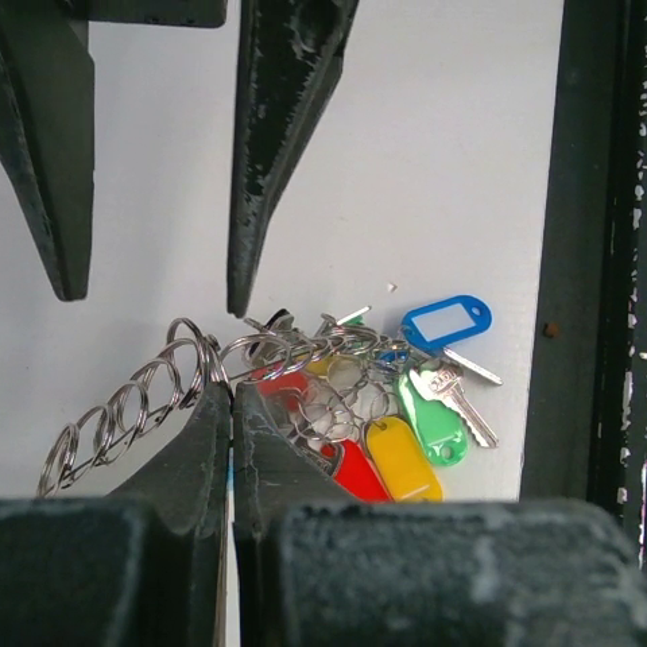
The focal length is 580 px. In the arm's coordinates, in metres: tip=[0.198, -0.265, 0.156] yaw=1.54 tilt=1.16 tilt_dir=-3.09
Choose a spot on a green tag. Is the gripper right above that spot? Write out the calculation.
Green tag: at (436, 423)
Where the gripper would land: (290, 440)
Gap right in the image ≈ 0.069 m
Gap up in the image ≈ 0.006 m
Image right, in the arm's axes = (cos(yaw), sin(yaw)) = (cos(1.54), sin(1.54)) = (0.031, 1.000)
Image up, in the arm's axes = (-sin(yaw), cos(yaw)) = (-1.000, 0.031)
Move = gap right * image right + gap up * image up = 0.069 * (0.031, 1.000) + 0.006 * (-1.000, 0.031) = (-0.004, 0.069) m
New position = tip + move = (0.198, -0.265) + (-0.004, 0.069) = (0.194, -0.196) m
Length of the move = sqrt((-0.004)^2 + 0.069^2) = 0.069 m
Lined up (within 0.02 m)? 0.069 >= 0.02, so no
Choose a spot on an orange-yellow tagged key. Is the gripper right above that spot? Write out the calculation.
Orange-yellow tagged key: at (392, 444)
Where the gripper would land: (290, 440)
Gap right in the image ≈ 0.048 m
Gap up in the image ≈ -0.003 m
Image right, in the arm's axes = (cos(yaw), sin(yaw)) = (cos(1.54), sin(1.54)) = (0.031, 1.000)
Image up, in the arm's axes = (-sin(yaw), cos(yaw)) = (-1.000, 0.031)
Move = gap right * image right + gap up * image up = 0.048 * (0.031, 1.000) + (-0.003) * (-1.000, 0.031) = (0.004, 0.048) m
New position = tip + move = (0.198, -0.265) + (0.004, 0.048) = (0.202, -0.217) m
Length of the move = sqrt(0.004^2 + 0.048^2) = 0.048 m
Lined up (within 0.02 m)? 0.048 >= 0.02, so no
